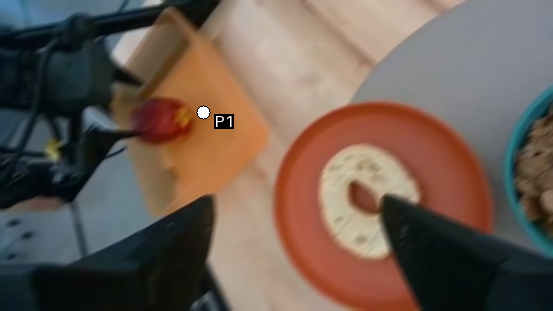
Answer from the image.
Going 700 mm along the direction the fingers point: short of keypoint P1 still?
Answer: no
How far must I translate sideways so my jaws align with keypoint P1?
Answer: left by 121 mm
